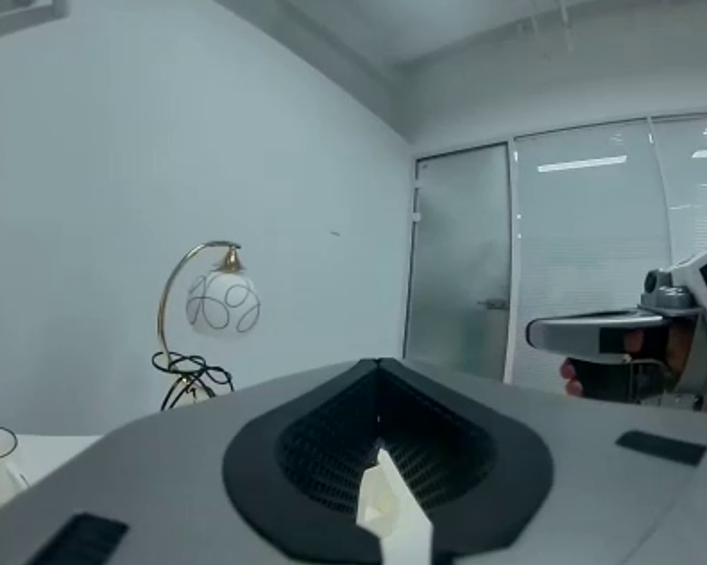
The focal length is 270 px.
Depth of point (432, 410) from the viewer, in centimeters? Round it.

8

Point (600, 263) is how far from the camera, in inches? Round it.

55

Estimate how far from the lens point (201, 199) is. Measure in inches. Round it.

45

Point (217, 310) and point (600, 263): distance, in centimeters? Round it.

209

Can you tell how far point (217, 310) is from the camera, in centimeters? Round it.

42

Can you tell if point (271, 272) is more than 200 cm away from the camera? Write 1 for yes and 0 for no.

0

